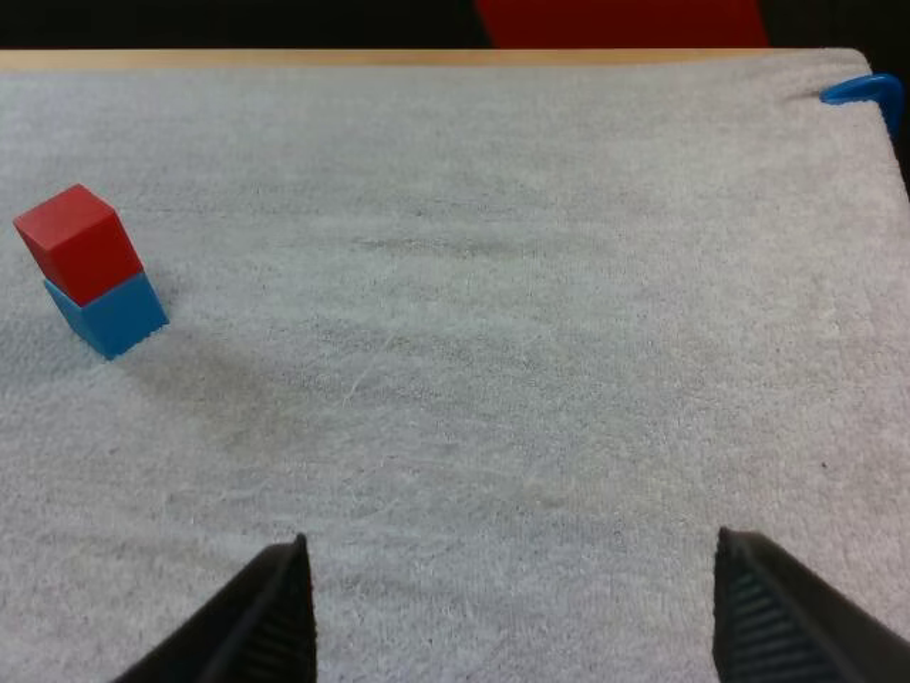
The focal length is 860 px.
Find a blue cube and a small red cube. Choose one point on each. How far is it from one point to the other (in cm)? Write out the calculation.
Blue cube: pixel (118, 319), depth: about 47.7 cm
Small red cube: pixel (74, 235), depth: about 43.8 cm
Gap across the image: about 4.1 cm
Depth gap = 47.7 - 43.8 = 3.9 cm
Straight-line distance = sqrt(gap across the image^2 + depth gap^2) = sqrt(4.1^2 + 3.9^2) = 5.7 cm
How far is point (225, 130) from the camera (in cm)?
65.8
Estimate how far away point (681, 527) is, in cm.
37.6
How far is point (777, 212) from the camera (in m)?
0.524
